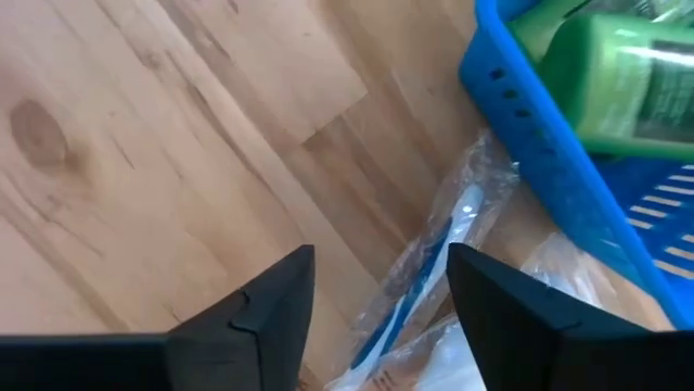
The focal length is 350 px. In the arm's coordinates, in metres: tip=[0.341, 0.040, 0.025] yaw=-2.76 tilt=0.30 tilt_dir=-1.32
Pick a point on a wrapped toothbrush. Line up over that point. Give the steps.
Wrapped toothbrush: at (418, 287)
Spot straight below the gripper: (376, 237)
Error right in the image: about 0.017 m
Error up in the image: about -0.020 m
Image right, in the arm's axes = (cos(yaw), sin(yaw)) = (cos(-2.76), sin(-2.76)) = (-0.928, -0.372)
Image up, in the arm's axes = (-sin(yaw), cos(yaw)) = (0.372, -0.928)
Move = error right * image right + error up * image up = 0.017 * (-0.928, -0.372) + (-0.020) * (0.372, -0.928) = (-0.023, 0.012) m
Goal = tip + move = (0.341, 0.040) + (-0.023, 0.012) = (0.318, 0.052) m
Length of the move = sqrt((-0.023)^2 + 0.012^2) = 0.026 m
Lined up to begin with (within 0.02 m)? 0.026 >= 0.02, so no
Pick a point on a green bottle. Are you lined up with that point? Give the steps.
Green bottle: at (629, 76)
Spot straight below the gripper: (376, 237)
Error right in the image: about 0.063 m
Error up in the image: about 0.051 m
Image right, in the arm's axes = (cos(yaw), sin(yaw)) = (cos(-2.76), sin(-2.76)) = (-0.928, -0.372)
Image up, in the arm's axes = (-sin(yaw), cos(yaw)) = (0.372, -0.928)
Move = error right * image right + error up * image up = 0.063 * (-0.928, -0.372) + 0.051 * (0.372, -0.928) = (-0.039, -0.071) m
Goal = tip + move = (0.341, 0.040) + (-0.039, -0.071) = (0.302, -0.031) m
Length of the move = sqrt((-0.039)^2 + (-0.071)^2) = 0.081 m
Lined up (within 0.02 m)? 0.081 >= 0.02, so no
